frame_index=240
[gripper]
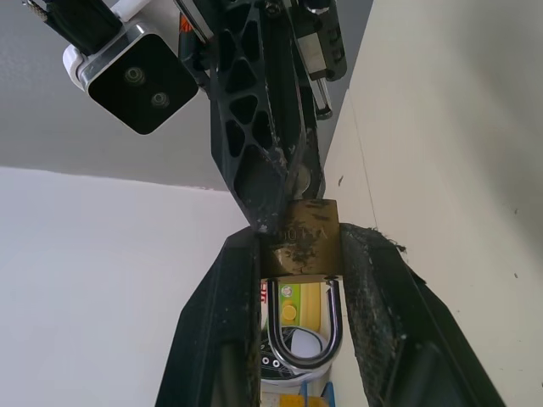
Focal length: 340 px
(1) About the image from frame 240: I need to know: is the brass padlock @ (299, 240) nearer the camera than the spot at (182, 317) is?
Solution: no
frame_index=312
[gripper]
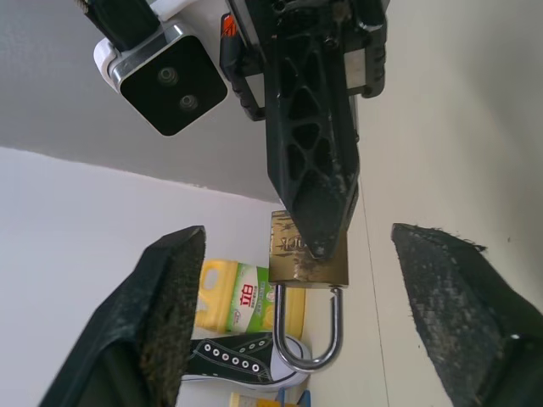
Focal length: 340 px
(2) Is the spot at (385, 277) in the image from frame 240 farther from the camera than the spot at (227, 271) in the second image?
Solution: no
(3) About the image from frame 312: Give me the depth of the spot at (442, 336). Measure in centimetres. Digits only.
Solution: 7.5
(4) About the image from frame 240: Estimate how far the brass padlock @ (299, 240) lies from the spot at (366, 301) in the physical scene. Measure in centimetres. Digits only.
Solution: 2.8
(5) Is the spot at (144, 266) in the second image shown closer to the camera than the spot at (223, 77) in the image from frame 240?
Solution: yes
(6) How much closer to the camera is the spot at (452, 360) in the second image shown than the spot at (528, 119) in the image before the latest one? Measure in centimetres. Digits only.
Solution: 10.4
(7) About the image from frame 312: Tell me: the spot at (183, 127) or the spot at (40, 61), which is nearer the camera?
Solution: spot at (183, 127)
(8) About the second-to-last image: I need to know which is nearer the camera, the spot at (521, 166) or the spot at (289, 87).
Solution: spot at (289, 87)
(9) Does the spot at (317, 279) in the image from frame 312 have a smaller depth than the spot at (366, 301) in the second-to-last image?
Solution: no
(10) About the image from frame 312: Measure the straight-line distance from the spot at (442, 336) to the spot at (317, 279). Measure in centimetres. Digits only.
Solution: 3.8
